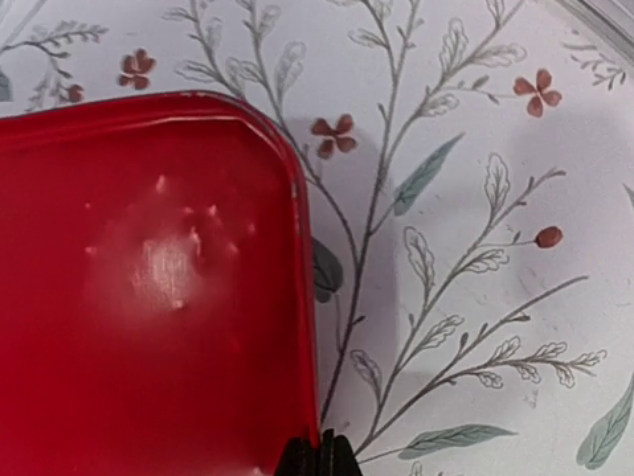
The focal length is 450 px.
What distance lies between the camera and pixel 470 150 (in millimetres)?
121

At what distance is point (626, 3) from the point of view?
114 millimetres

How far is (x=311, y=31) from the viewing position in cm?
13.2

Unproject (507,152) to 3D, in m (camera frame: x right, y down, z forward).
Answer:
(0.054, -0.024, 0.118)

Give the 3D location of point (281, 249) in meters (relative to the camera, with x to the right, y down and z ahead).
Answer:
(-0.009, 0.003, 0.118)

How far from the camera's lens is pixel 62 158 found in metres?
0.117

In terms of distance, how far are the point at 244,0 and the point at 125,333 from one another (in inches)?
4.48

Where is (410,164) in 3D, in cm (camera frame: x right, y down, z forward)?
(2.7, -2.1, 12.5)

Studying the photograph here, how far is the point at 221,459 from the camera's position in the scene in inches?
4.66

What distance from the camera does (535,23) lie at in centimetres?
11.6

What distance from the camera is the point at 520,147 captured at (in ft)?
0.385

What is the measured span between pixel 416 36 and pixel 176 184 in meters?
0.082

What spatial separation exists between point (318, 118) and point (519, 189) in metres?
0.062

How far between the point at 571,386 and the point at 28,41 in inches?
9.90

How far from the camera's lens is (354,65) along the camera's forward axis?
5.08 inches

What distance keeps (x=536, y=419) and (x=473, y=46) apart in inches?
4.41

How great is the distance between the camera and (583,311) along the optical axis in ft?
0.370

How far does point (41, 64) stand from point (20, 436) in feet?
0.495
